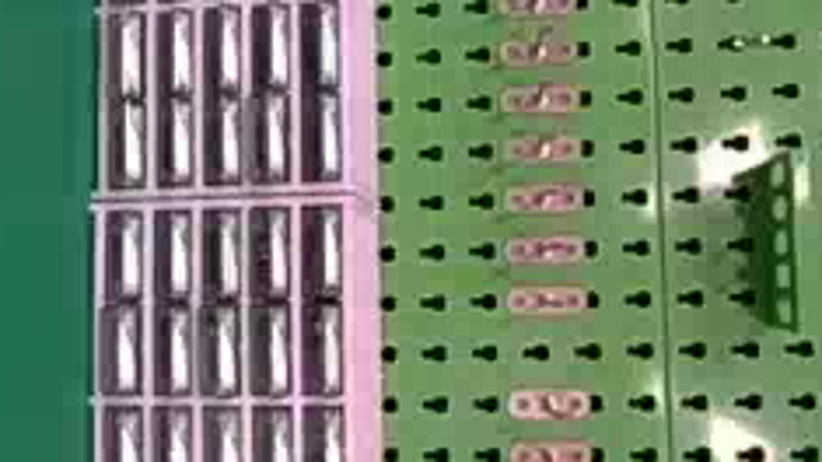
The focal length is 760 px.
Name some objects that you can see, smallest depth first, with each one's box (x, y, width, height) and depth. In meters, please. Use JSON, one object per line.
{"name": "pink pegboard hook", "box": [507, 388, 84, 32], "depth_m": 0.735}
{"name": "pink pegboard hook", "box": [507, 287, 84, 31], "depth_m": 0.740}
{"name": "pink pegboard hook", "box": [507, 234, 77, 32], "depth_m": 0.744}
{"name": "pink pegboard hook", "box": [507, 186, 77, 28], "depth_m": 0.752}
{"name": "pink pegboard hook", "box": [500, 84, 81, 32], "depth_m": 0.756}

